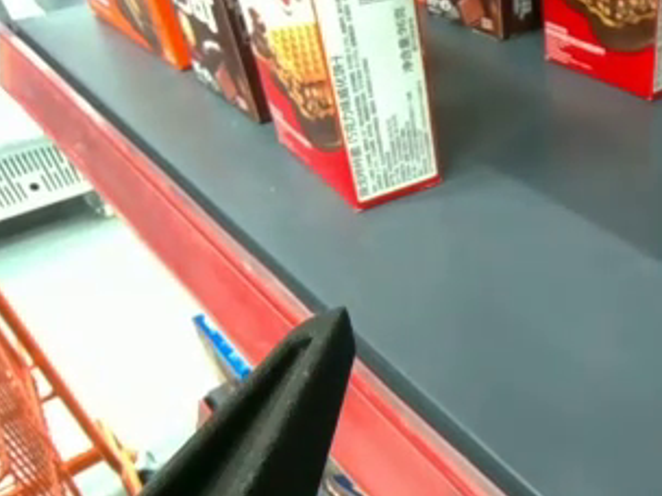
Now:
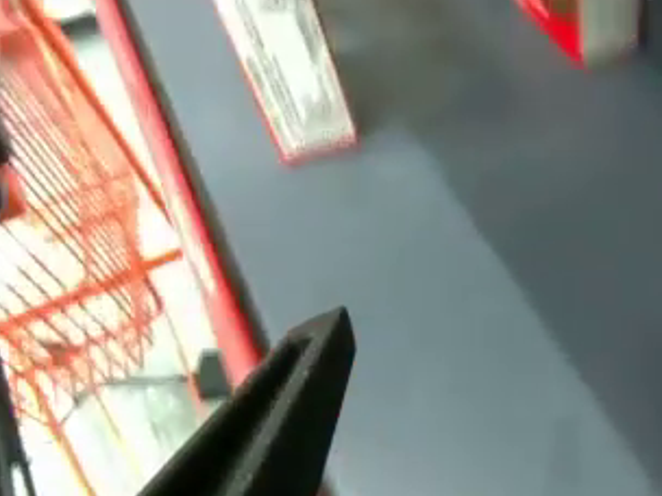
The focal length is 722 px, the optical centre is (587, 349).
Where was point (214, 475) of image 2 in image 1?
on the gripper
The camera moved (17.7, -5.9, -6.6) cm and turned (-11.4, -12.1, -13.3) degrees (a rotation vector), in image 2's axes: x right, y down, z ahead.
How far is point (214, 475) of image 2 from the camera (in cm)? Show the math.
Same point in image 1: it moves with the camera, so can't triangulate
Depth ≈ 9.0 cm
